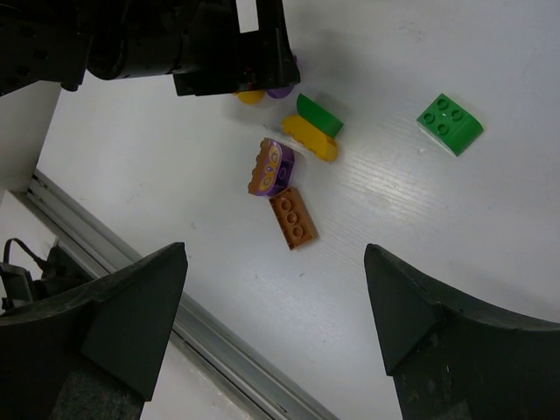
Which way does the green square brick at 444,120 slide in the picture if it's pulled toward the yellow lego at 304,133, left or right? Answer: left
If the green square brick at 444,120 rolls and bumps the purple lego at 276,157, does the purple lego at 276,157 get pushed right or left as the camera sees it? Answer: left
